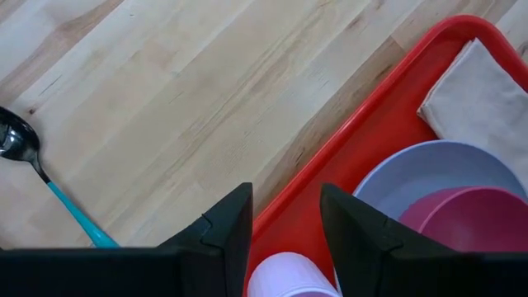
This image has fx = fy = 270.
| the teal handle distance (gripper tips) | 25.0 cm |
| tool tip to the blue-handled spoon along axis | 13.7 cm |
